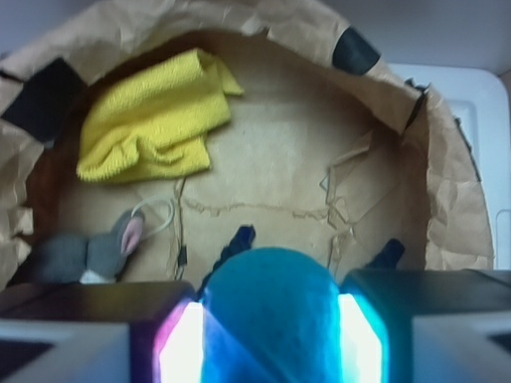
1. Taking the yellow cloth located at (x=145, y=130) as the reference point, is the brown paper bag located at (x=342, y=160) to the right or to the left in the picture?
right
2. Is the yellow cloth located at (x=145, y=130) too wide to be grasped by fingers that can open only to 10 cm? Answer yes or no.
no
